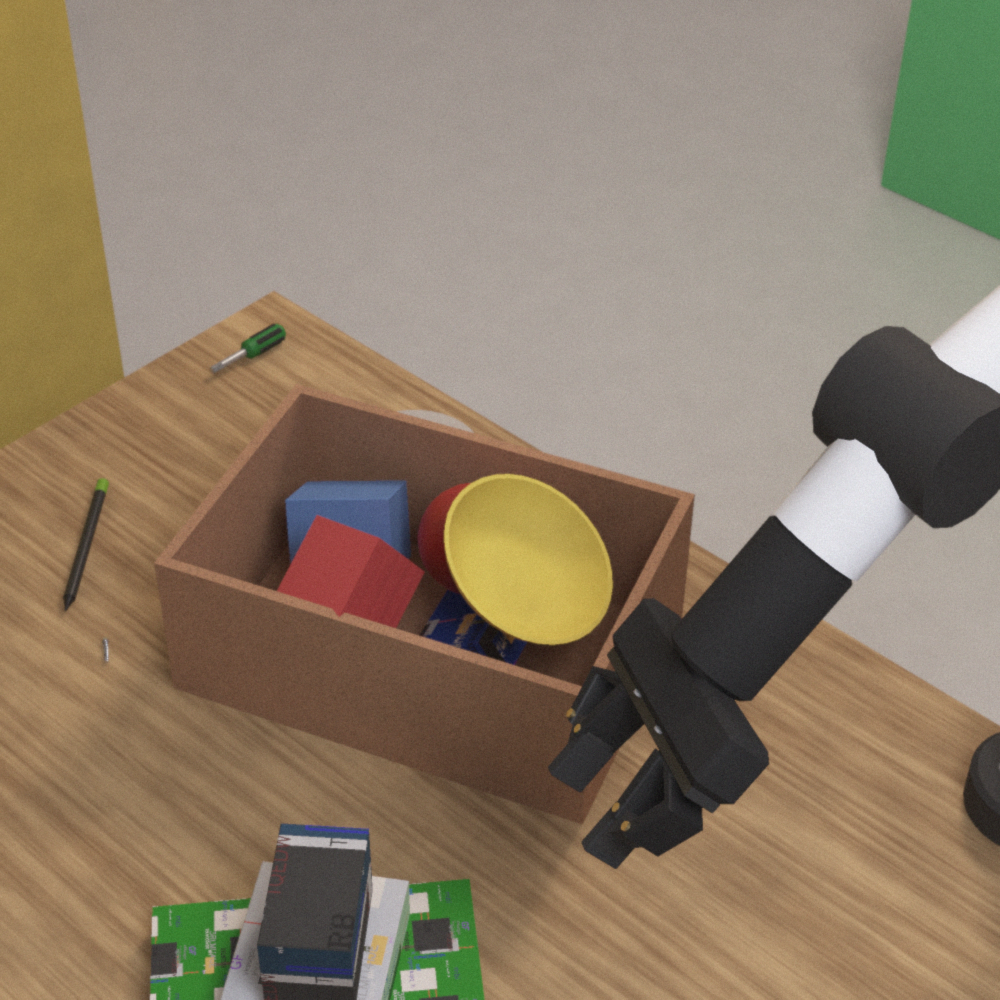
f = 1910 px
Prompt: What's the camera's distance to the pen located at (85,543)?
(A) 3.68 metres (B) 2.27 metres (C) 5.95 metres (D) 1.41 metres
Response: D

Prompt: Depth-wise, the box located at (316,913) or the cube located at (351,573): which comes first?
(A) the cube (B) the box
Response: B

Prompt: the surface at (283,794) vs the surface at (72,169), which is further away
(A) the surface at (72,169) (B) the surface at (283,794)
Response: A

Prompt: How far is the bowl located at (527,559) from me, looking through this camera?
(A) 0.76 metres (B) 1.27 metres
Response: B

